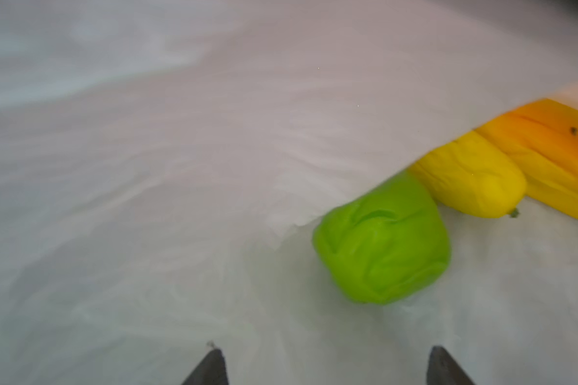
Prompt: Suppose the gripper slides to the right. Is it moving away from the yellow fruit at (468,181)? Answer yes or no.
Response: no

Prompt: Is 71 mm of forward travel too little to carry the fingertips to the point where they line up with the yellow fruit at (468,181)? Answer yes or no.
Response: yes

